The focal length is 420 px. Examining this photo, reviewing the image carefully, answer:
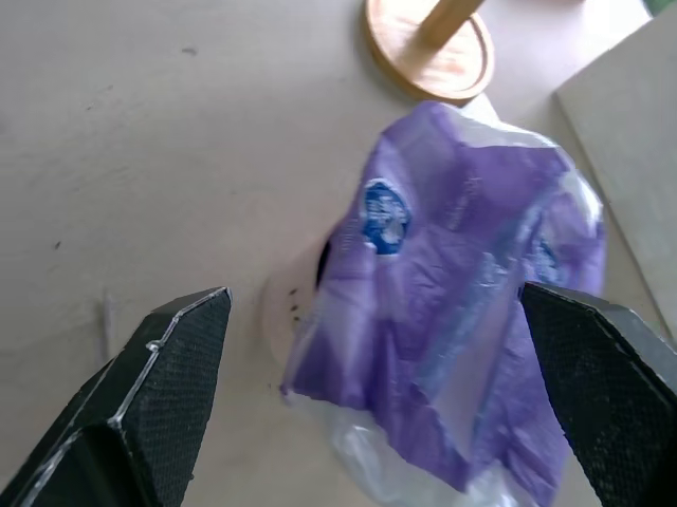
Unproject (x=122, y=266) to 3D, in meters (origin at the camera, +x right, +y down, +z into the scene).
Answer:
(-0.107, 0.007, 0.211)

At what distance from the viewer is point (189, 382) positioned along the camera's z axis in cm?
7.7

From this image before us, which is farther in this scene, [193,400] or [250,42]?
[250,42]

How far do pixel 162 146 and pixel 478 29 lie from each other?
0.976 feet

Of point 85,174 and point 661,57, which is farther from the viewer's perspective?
point 661,57

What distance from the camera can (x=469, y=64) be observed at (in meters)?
0.351

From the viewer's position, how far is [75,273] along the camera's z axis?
0.202 metres

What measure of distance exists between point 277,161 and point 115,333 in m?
0.134

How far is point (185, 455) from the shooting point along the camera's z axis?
0.074m

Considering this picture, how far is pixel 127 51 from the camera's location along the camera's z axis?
0.800 ft

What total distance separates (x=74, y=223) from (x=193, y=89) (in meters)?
0.107

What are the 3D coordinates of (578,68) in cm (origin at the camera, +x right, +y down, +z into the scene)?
(25.1, -19.0, 42.2)

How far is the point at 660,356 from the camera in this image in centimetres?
6.4

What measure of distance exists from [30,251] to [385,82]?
0.256 metres

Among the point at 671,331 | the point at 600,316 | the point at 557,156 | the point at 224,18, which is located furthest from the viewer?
the point at 671,331

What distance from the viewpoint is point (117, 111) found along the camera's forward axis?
0.232 metres

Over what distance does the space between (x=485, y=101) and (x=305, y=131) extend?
0.570 feet

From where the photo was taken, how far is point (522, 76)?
1.251ft

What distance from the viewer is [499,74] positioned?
0.369 meters

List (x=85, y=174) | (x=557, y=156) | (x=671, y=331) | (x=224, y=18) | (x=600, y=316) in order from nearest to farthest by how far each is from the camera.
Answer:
(x=600, y=316) < (x=557, y=156) < (x=85, y=174) < (x=224, y=18) < (x=671, y=331)

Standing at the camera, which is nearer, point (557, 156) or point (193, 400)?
point (193, 400)

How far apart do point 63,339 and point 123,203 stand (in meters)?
0.074

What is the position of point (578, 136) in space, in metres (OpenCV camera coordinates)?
(0.230, -0.110, 0.387)
